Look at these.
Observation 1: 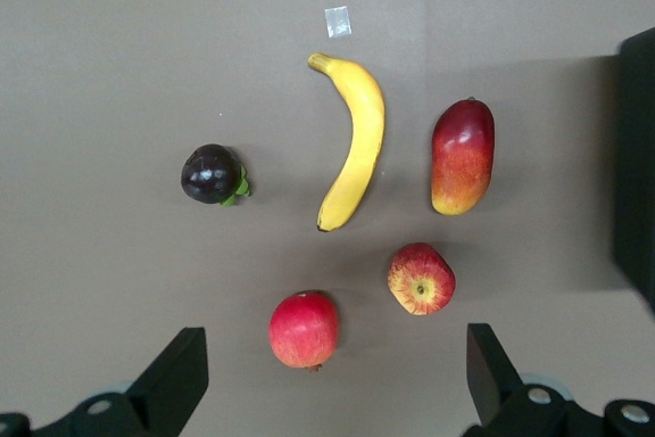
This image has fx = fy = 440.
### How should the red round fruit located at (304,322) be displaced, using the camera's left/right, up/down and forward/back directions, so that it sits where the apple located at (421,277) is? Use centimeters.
12.1 centimetres to the right / 5.0 centimetres up / 1.4 centimetres back

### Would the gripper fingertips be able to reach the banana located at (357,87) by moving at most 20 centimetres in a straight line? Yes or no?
no

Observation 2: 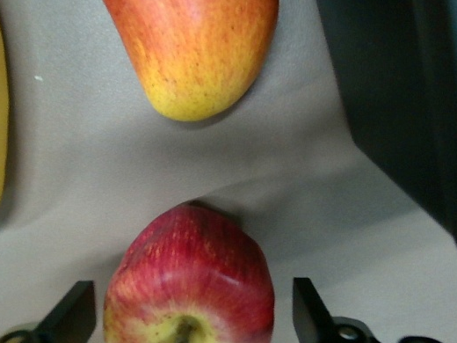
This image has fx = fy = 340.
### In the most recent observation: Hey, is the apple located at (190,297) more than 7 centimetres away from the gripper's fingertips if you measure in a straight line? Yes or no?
no

